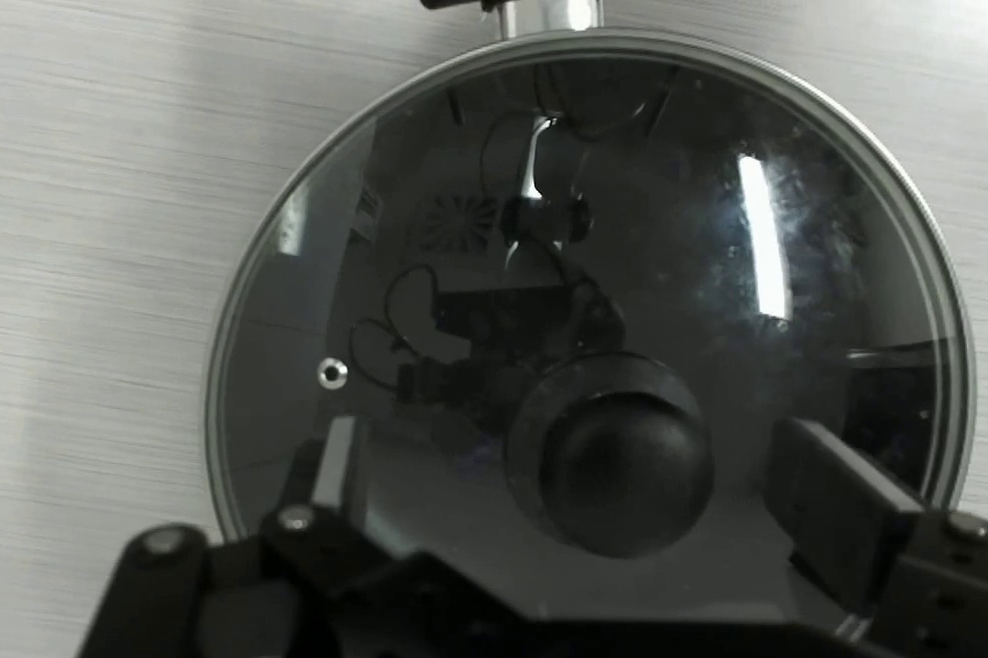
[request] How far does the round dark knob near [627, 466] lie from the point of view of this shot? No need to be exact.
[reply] Around 7 inches.
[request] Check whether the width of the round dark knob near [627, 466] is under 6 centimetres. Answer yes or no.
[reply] Yes
